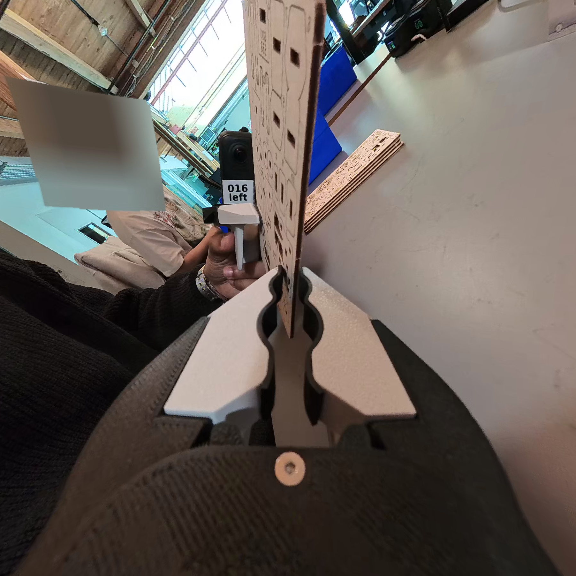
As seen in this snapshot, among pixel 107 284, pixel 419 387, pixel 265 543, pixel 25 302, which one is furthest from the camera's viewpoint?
pixel 107 284

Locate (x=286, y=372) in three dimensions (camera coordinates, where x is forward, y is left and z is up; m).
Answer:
(0.226, 0.002, -0.075)

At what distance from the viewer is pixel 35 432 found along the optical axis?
20.1 cm

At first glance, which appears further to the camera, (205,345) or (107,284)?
(107,284)

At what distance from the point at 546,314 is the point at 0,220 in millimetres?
4768

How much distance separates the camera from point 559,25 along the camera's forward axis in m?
0.222

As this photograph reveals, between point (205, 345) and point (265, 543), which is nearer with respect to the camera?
point (265, 543)

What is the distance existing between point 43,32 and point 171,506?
5.432 meters

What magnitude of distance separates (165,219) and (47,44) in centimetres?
411.8

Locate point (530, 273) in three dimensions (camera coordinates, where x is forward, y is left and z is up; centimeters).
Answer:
(13.0, -12.4, 0.7)

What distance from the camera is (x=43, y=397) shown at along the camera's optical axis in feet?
0.716

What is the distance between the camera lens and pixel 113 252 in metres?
0.989

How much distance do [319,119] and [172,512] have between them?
548 mm

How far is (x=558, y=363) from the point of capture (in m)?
0.102

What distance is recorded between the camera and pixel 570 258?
0.121m

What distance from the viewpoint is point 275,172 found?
13.0 cm

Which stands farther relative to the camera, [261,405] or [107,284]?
[107,284]

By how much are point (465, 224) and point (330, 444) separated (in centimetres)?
17.2

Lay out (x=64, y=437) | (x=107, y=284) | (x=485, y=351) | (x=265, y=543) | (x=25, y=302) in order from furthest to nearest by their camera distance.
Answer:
(x=107, y=284) → (x=25, y=302) → (x=64, y=437) → (x=485, y=351) → (x=265, y=543)

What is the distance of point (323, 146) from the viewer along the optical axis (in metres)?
0.490

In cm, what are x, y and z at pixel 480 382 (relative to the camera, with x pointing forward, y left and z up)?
(11.8, -9.0, -4.4)

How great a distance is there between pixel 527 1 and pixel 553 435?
1.608ft

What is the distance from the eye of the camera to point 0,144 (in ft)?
12.155
